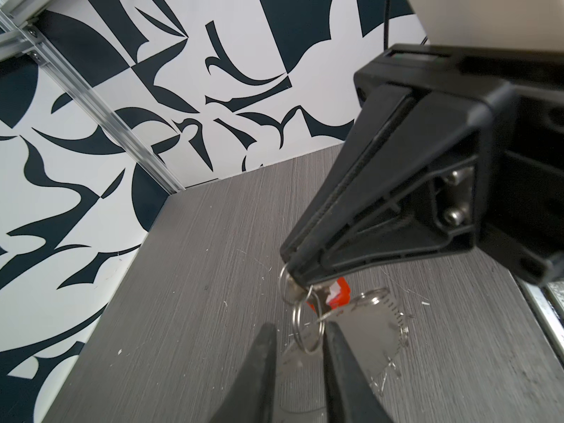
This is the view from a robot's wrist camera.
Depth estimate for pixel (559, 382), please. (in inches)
7.8 in
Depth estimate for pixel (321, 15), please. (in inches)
17.2 in
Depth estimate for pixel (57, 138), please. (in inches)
21.1 in
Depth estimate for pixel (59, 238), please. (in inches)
19.9 in
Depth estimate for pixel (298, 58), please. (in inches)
19.5 in
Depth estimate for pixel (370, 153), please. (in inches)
3.4 in
